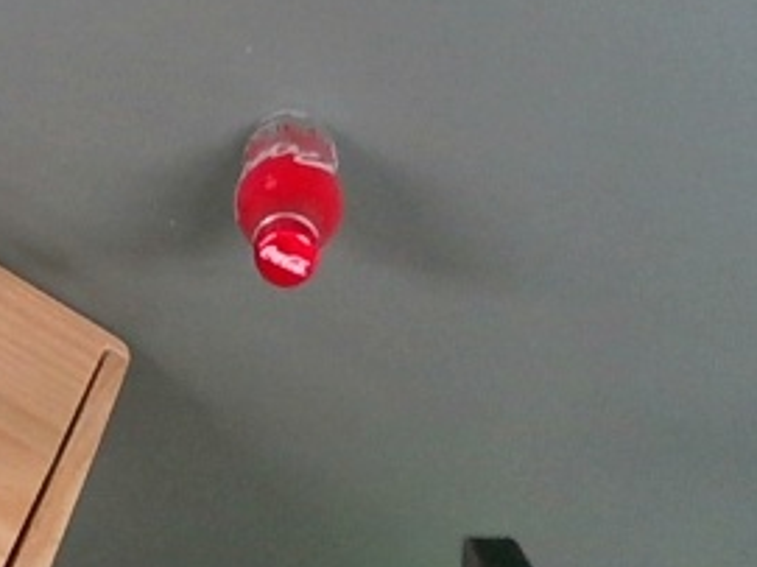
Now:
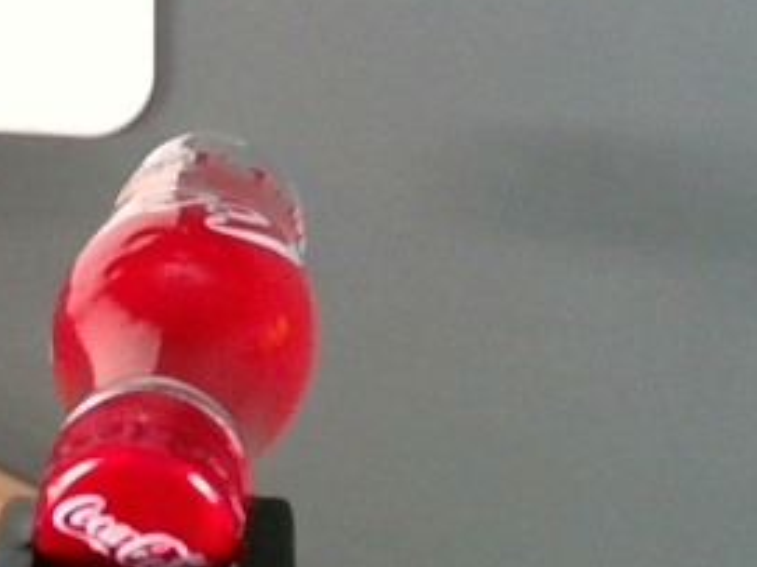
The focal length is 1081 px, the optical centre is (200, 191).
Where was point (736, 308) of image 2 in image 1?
[658, 113]
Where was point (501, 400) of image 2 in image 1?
[446, 195]
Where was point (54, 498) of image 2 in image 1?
moved
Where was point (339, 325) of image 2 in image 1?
[303, 114]
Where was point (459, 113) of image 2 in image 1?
out of view
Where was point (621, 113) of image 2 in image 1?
out of view
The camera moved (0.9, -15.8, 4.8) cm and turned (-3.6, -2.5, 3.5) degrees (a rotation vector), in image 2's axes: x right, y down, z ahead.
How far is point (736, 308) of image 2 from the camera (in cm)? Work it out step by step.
In image 1: (658, 113)
Lens distortion: small
Corrected for the turn = (658, 113) rotated by (3.6, 2.5, -3.5) degrees = (710, 12)
Parallax in y = 12 - 308 = -296 px
Pixels from centre = 12 - 191 = -179 px
Depth = (focal length * move down - pixels from centre * move ahead) / parallax = (1081 * (-15.8) - (-179) * 4.8) / (-296) = (-17079.8 - (-859.2)) / (-296) = -16220.6 / (-296) = 54.8 cm
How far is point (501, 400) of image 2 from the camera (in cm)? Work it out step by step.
In image 1: (446, 195)
Lens distortion: small
Corrected for the turn = (446, 195) rotated by (3.6, 2.5, -3.5) degrees = (494, 110)
Parallax in y = 110 - 400 = -290 px
Pixels from centre = 110 - 191 = -81 px
Depth = (focal length * move down - pixels from centre * move ahead) / parallax = (1081 * (-15.8) - (-81) * 4.8) / (-290) = (-17079.8 - (-388.8)) / (-290) = -16691 / (-290) = 57.6 cm
